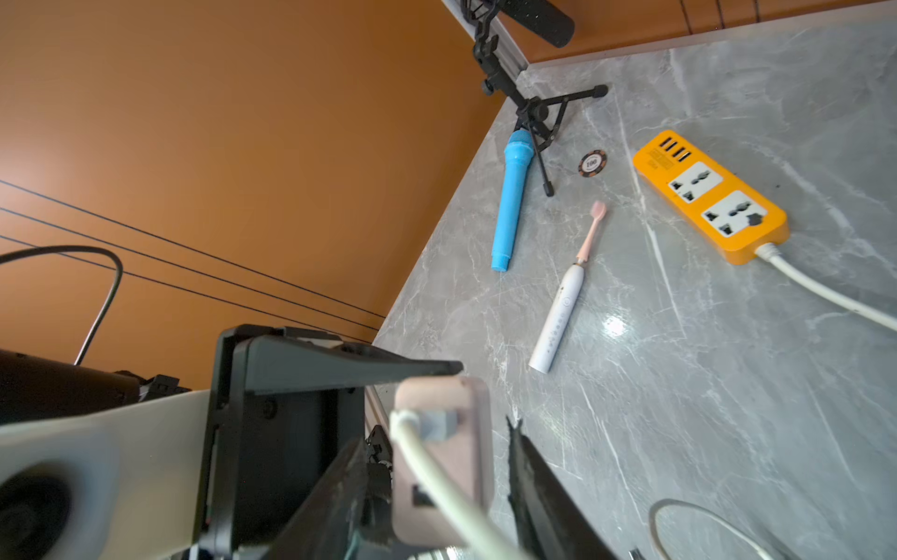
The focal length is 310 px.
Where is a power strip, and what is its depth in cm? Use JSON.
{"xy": [730, 213], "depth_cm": 29.4}
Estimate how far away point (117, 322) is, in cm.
54.2
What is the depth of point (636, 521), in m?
0.29
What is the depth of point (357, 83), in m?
0.58
